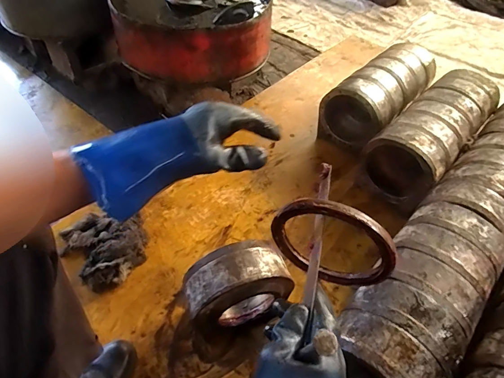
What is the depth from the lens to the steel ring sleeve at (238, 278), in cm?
79.2
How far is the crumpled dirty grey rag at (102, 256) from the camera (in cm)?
95.8
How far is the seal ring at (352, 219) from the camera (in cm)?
45.4
